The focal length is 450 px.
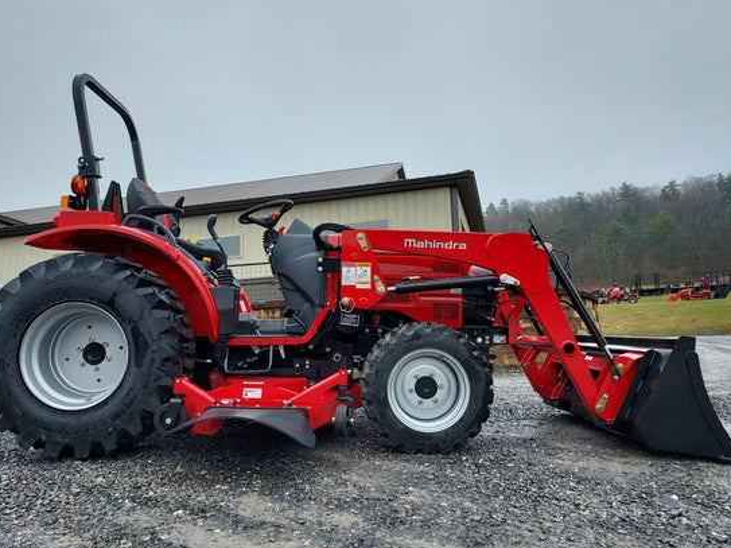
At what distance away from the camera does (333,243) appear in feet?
10.5

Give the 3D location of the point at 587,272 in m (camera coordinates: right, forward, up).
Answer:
(23.95, 49.50, 0.12)

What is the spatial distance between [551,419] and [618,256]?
53658mm

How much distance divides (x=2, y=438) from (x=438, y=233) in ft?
11.2

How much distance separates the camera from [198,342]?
3.08 m

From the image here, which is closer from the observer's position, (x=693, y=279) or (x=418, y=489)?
(x=418, y=489)

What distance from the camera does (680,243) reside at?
165 ft

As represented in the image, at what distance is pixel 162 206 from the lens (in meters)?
3.21

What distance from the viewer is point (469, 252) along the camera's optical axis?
3.14 m

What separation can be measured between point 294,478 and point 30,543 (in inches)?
45.5

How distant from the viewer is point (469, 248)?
10.3 feet

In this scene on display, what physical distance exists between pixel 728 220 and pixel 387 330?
208ft

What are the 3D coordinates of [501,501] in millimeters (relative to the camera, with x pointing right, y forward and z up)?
(635, 2121, -1065)

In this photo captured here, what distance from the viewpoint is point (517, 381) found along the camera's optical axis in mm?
6333

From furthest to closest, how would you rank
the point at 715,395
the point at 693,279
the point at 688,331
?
1. the point at 693,279
2. the point at 688,331
3. the point at 715,395

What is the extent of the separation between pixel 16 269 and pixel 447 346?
16013 millimetres

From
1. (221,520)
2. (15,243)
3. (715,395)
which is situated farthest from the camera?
(15,243)

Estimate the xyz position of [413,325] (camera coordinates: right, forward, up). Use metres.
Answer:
(0.31, 2.91, -0.33)

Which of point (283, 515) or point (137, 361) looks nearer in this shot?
point (283, 515)

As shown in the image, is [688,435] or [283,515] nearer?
[283,515]

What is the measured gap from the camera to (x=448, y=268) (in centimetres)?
332

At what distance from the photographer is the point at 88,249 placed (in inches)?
118

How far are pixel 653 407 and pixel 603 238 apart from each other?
2184 inches
